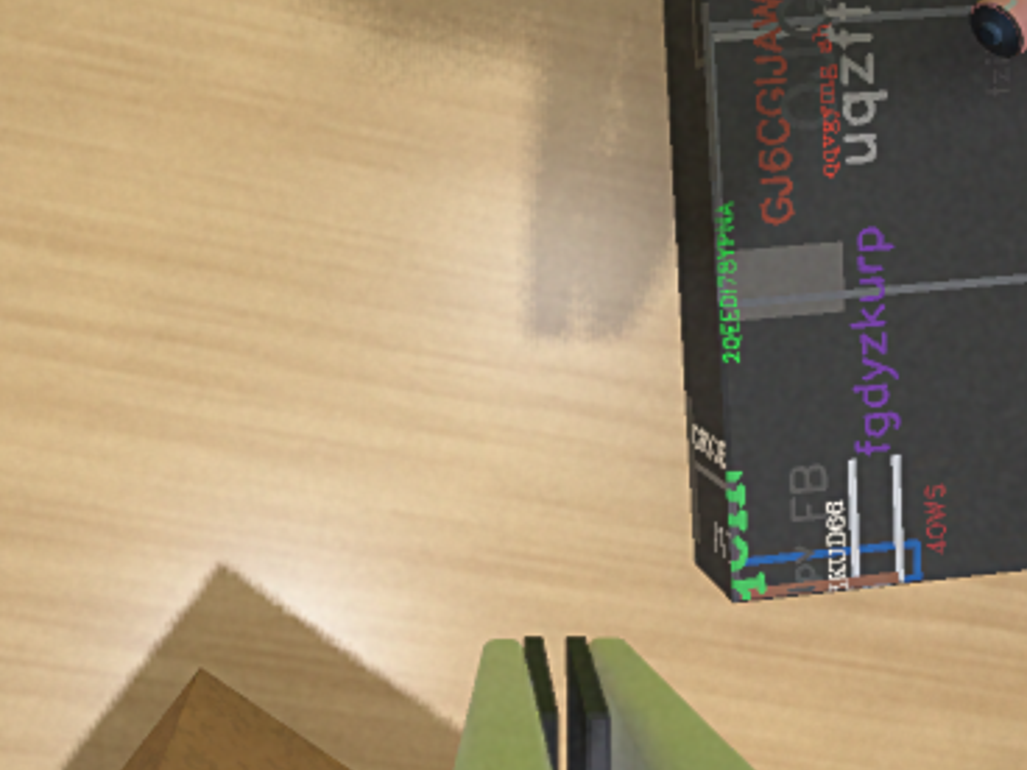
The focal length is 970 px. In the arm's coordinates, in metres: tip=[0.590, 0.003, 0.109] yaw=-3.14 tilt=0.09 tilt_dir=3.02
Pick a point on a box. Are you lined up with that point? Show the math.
Box: at (913, 185)
Where the gripper would land: (487, 524)
Error right in the image ≈ 0.069 m
Error up in the image ≈ 0.062 m
Image right, in the arm's axes = (cos(yaw), sin(yaw)) = (cos(-3.14), sin(-3.14)) = (-1.000, -0.002)
Image up, in the arm's axes = (-sin(yaw), cos(yaw)) = (0.002, -1.000)
Move = error right * image right + error up * image up = 0.069 * (-1.000, -0.002) + 0.062 * (0.002, -1.000) = (-0.069, -0.062) m
Target = tip + move = (0.590, 0.003) + (-0.069, -0.062) = (0.521, -0.059) m
Distance to move = sqrt((-0.069)^2 + (-0.062)^2) = 0.093 m
Lined up (within 0.02 m)? 0.093 >= 0.02, so no
